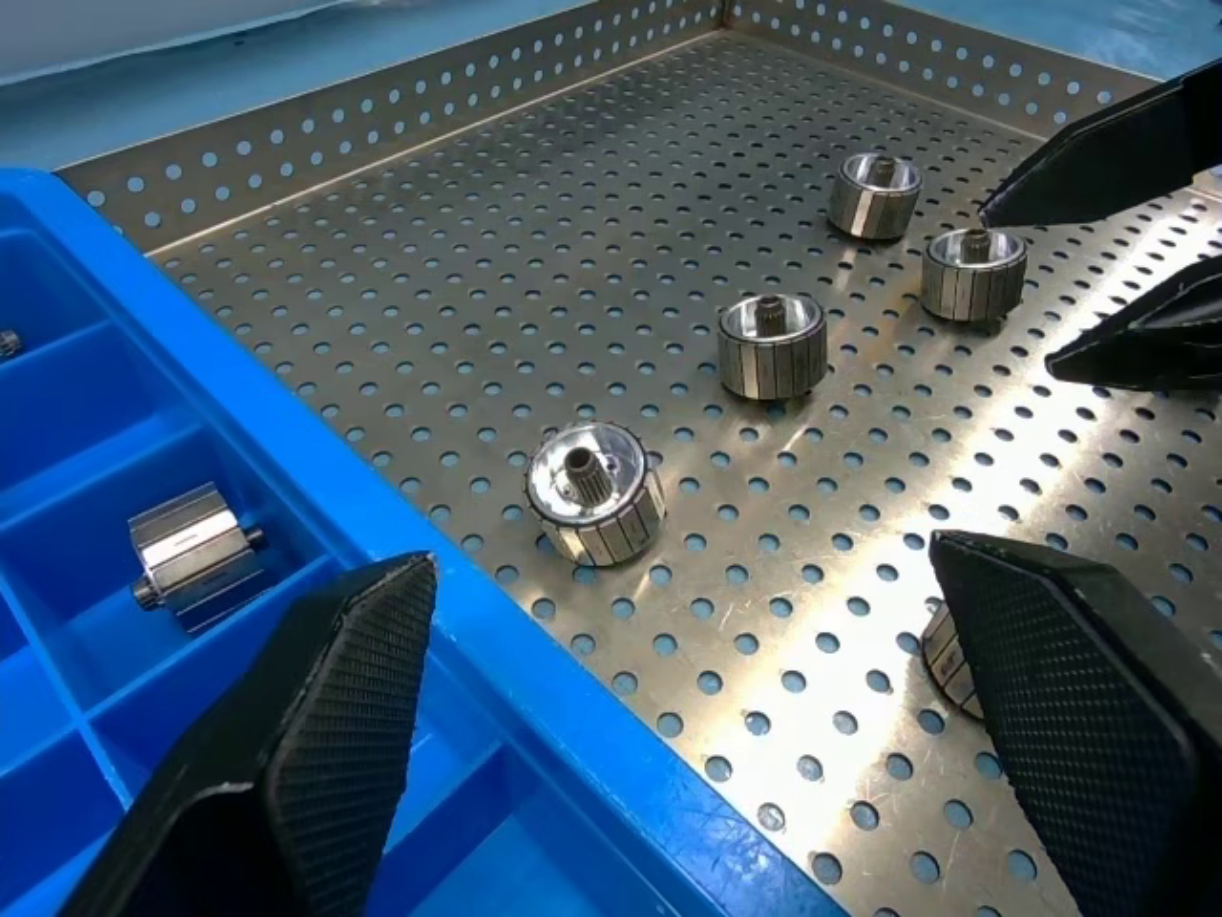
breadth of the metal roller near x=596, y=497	3 cm
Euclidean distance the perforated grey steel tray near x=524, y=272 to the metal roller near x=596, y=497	15 cm
